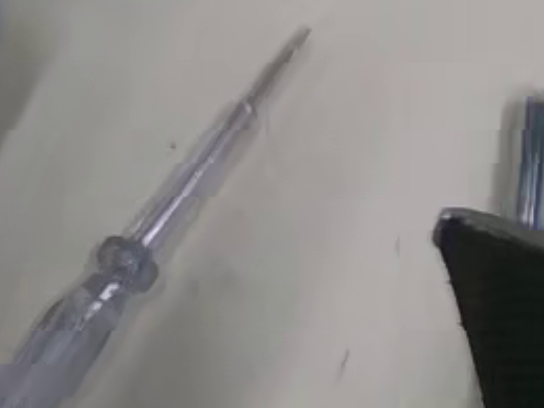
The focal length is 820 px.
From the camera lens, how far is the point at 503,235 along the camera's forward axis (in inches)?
3.70

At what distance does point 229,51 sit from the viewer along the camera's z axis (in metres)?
0.188

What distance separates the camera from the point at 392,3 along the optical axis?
20.0 centimetres

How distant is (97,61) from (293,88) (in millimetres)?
45

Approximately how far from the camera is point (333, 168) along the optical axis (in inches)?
7.44

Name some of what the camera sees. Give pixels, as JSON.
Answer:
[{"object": "clear-handled screwdriver", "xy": [93, 291]}]

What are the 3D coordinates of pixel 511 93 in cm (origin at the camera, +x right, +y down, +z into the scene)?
(5.5, -2.6, 20.2)

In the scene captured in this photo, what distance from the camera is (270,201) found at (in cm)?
18.4

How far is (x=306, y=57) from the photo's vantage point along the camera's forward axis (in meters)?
0.192

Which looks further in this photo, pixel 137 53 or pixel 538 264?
pixel 137 53

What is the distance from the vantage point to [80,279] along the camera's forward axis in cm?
17.0

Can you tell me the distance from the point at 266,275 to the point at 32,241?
0.167ft

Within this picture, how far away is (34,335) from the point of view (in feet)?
0.545

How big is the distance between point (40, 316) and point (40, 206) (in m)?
0.023

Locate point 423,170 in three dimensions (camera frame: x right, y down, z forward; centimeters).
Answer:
(3.3, -0.8, 19.4)

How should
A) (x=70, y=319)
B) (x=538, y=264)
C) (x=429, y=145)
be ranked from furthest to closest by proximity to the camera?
(x=429, y=145)
(x=70, y=319)
(x=538, y=264)

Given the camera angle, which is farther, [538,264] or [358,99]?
[358,99]
